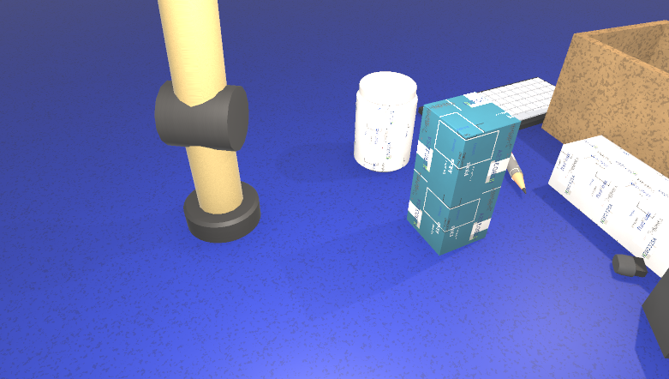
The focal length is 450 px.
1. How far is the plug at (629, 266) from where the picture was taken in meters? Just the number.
0.529
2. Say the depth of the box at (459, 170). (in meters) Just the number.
0.478
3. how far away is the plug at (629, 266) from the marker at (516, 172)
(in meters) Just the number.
0.200
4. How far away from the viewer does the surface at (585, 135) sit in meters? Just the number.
0.717
